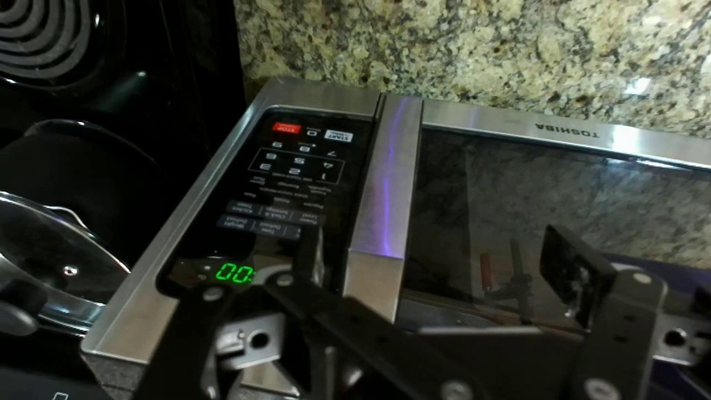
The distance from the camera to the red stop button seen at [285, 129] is 29.9 centimeters.
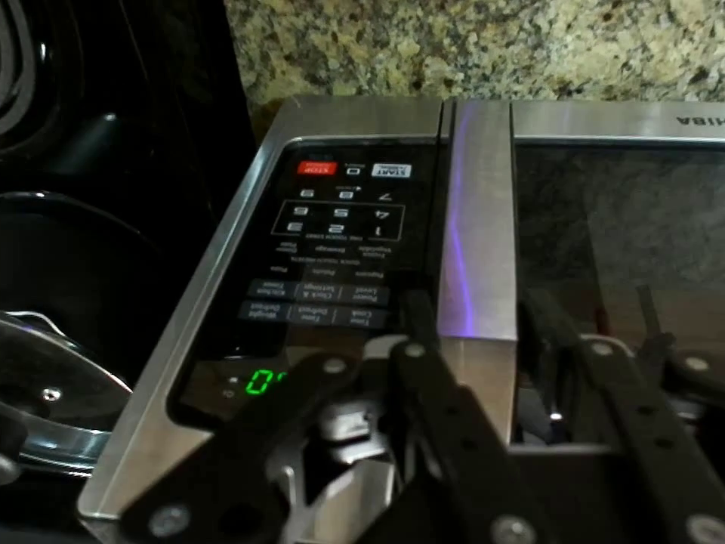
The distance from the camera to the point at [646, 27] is 30.5 centimeters.
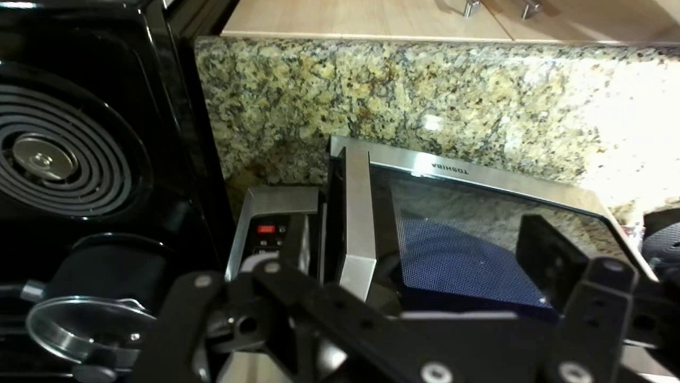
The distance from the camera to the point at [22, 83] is 38.7 centimeters.
